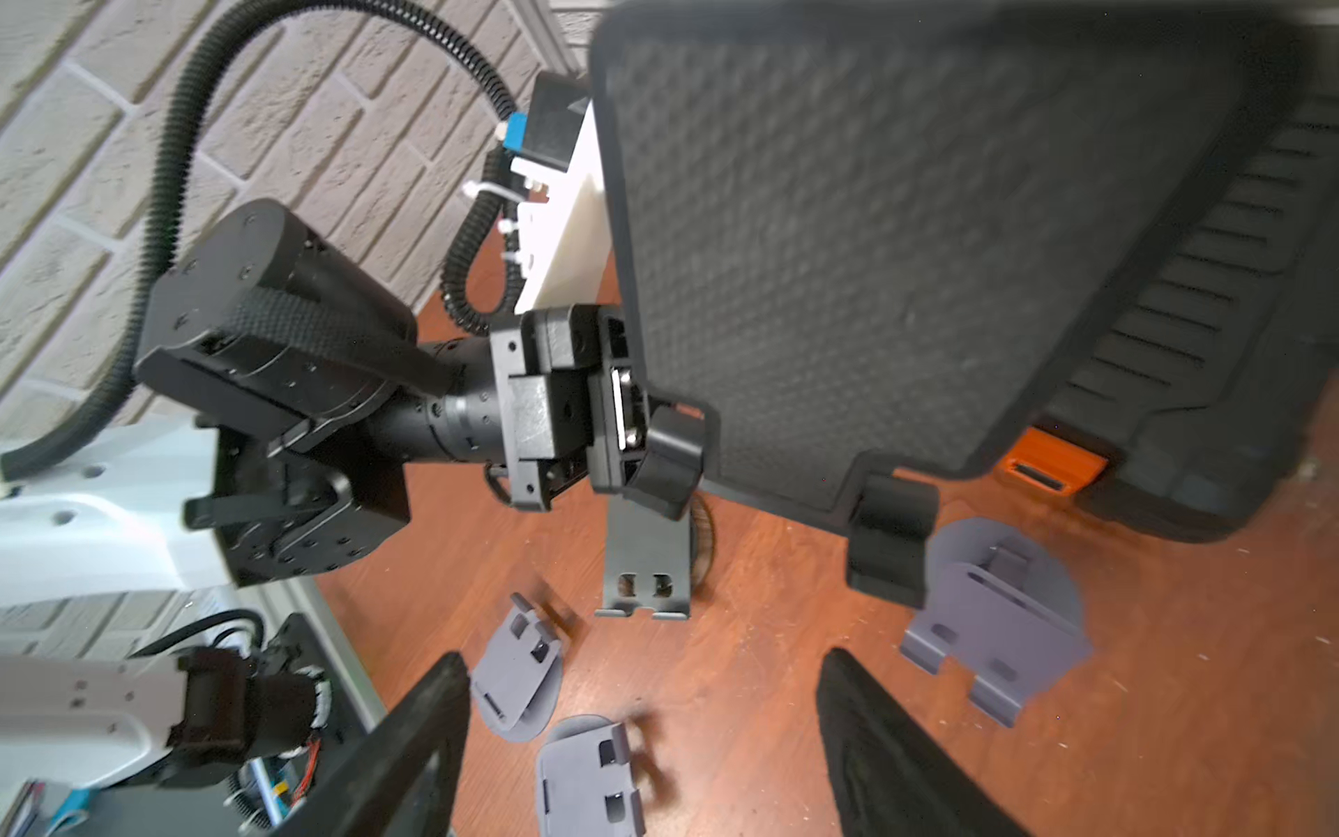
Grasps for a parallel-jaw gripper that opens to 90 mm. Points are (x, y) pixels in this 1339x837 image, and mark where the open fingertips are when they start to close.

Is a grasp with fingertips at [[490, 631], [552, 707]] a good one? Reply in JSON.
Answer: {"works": true}

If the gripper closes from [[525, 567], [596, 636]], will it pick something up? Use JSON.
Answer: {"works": false, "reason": "slips"}

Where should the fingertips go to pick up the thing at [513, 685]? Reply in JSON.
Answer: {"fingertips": [[502, 614], [561, 688]]}

